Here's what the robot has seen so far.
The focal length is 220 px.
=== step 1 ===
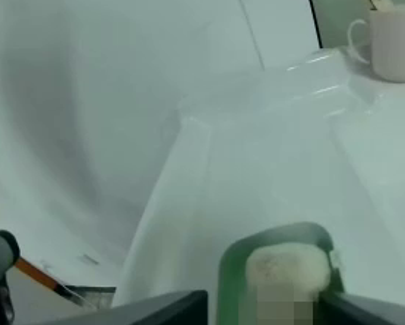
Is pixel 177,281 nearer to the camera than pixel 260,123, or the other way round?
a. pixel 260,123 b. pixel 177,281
b
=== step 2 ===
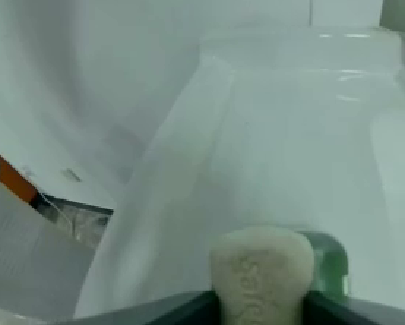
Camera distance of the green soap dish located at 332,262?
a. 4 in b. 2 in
a
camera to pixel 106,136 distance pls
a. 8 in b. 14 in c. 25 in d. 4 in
c
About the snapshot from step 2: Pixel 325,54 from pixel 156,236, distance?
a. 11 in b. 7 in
a
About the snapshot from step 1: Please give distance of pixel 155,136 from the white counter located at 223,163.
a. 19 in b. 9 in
b
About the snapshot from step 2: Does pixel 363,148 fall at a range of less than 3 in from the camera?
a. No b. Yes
a
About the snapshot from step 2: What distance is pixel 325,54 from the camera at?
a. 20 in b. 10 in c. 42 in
b
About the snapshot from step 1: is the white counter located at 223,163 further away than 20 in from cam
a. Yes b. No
b
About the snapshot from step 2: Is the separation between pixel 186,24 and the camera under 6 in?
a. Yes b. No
b
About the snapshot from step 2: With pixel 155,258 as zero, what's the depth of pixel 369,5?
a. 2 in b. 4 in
a
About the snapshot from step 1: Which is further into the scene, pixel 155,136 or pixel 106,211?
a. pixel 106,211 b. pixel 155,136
a
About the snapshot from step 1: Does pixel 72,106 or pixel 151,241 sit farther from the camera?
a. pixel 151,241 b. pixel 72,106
b
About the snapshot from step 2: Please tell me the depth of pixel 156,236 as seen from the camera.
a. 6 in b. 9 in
a
